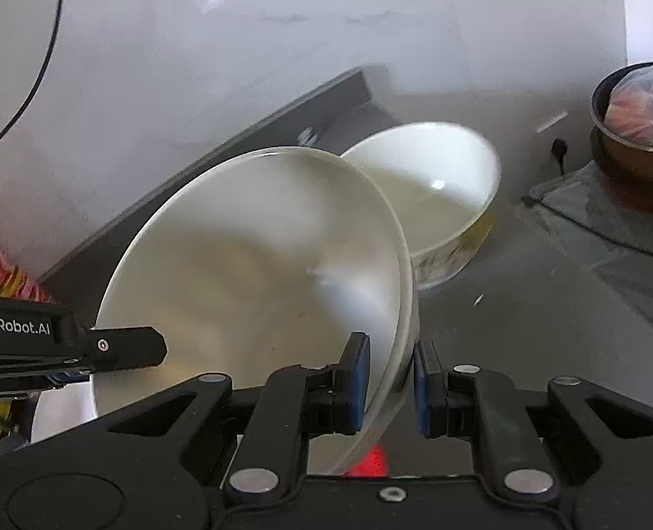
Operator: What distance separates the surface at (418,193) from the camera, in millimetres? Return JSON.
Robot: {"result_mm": 419}
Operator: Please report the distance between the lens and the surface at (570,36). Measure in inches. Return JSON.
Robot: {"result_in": 26.4}
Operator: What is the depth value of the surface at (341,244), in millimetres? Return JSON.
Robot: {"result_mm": 194}
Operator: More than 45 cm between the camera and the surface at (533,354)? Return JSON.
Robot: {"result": false}
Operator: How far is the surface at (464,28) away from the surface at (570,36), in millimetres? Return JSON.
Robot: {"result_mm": 242}
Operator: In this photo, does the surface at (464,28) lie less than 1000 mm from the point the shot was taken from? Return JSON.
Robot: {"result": true}
